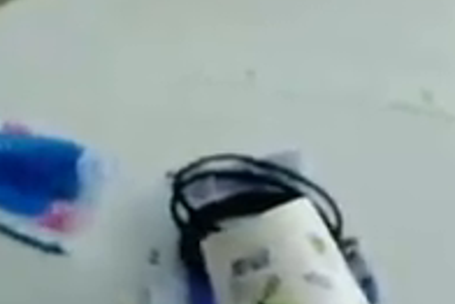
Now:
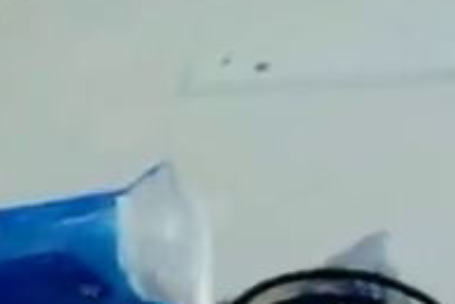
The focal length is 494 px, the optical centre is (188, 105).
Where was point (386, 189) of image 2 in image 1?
[308, 147]
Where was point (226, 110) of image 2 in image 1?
[217, 88]
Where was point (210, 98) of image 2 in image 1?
[207, 80]
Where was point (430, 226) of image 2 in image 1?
[329, 170]
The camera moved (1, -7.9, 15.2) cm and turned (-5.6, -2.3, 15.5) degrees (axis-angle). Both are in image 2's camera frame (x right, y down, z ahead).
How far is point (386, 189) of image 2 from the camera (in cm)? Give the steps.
Same point in image 1: (308, 147)
Lens distortion: too large to triangulate
Depth by eye ≈ 24.7 cm
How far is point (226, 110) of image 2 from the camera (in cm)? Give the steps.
Same point in image 1: (217, 88)
Lens distortion: small
Corrected for the turn = (217, 88) rotated by (5.6, 2.3, -15.5) degrees = (225, 30)
Disparity in y = 30 - 110 = -80 px
Pixels from centre = 30 - 105 = -75 px
Depth = (focal length × move down - pixels from centre × move ahead) / disparity = (494 × (-7.9) - (-75) × 15.2) / (-80) = (-3902.6 - (-1140)) / (-80) = -2762.6 / (-80) = 34.5 cm
